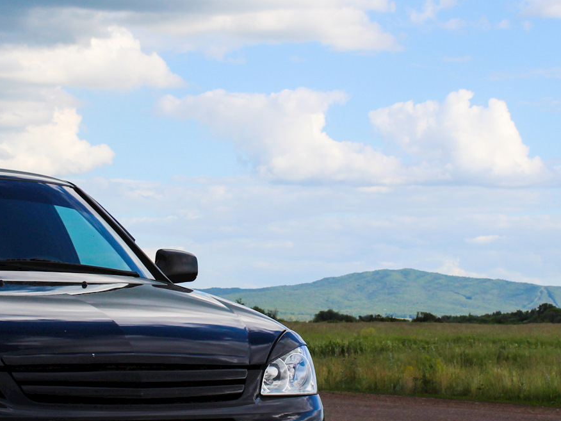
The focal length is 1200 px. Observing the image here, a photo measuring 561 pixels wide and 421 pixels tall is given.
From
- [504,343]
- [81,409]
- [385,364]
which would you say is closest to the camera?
[81,409]

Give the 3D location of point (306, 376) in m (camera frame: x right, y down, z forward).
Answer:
(0.11, 0.70, 5.08)

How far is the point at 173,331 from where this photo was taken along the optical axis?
15.6 ft

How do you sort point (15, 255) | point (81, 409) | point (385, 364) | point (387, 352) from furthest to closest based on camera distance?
point (387, 352)
point (385, 364)
point (15, 255)
point (81, 409)

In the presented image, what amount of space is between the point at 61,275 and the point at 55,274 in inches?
1.1

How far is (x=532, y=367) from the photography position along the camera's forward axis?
2422cm

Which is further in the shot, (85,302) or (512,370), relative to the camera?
(512,370)

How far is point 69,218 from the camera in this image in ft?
20.7

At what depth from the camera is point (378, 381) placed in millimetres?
21537

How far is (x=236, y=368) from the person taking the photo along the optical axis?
4764mm

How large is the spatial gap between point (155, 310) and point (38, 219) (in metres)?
1.44

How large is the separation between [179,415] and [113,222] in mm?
2205

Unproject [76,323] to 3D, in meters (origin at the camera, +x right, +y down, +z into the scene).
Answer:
(-0.79, 0.44, 4.60)

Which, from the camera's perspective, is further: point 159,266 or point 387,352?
point 387,352

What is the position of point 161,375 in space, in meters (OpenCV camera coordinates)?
(-0.45, 0.62, 4.53)

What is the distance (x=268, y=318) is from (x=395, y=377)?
54.6ft

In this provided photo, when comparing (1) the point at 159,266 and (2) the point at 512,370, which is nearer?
(1) the point at 159,266

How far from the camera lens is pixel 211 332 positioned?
4855 millimetres

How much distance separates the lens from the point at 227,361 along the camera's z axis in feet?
15.6

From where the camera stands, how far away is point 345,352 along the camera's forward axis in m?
39.8

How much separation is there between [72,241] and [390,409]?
1017 centimetres

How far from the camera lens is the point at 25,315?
461 centimetres

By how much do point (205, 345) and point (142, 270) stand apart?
1.54 m
